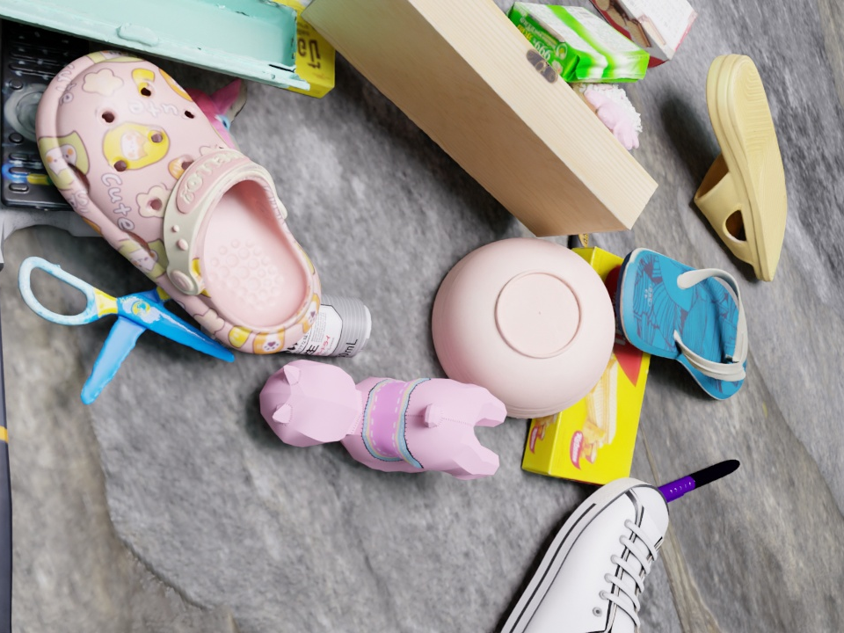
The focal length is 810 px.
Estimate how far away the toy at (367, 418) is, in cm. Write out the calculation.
Edge pixels: (260, 392), (499, 423)
True size across the view ≈ 16.7 cm
Apparent size = √((499 − 260)² + (423 − 392)²) = 241 px
Depth = focal length × true size / apparent size = 810 × 16.7 / 241 = 56.1 cm
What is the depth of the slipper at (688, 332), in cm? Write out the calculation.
Edge pixels: (716, 268), (716, 399)
True size across the view ≈ 12.3 cm
Apparent size = 399 − 268 = 131 px
Depth = focal length × true size / apparent size = 810 × 12.3 / 131 = 76.1 cm
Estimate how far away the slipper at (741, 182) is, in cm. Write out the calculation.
Edge pixels: (741, 54), (741, 261)
True size across the view ≈ 22.0 cm
Apparent size = 261 − 54 = 207 px
Depth = focal length × true size / apparent size = 810 × 22.0 / 207 = 86.1 cm
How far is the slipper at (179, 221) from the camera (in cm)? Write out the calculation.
Edge pixels: (53, 76), (307, 331)
True size across the view ≈ 20.4 cm
Apparent size = √((307 − 53)² + (331 − 76)²) = 360 px
Depth = focal length × true size / apparent size = 810 × 20.4 / 360 = 45.9 cm
